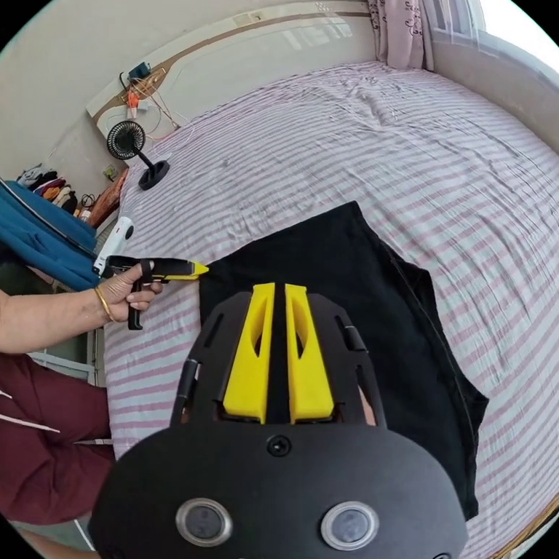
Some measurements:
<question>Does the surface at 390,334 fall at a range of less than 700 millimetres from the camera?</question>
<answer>Yes.</answer>
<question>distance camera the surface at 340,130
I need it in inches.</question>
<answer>24.5 inches.</answer>
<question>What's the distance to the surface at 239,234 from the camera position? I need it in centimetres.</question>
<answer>52.8 centimetres.</answer>
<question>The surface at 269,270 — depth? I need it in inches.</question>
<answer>17.1 inches.</answer>
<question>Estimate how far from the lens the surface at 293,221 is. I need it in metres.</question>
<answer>0.492 metres.</answer>
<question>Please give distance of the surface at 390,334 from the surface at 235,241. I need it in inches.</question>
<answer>16.5 inches.</answer>
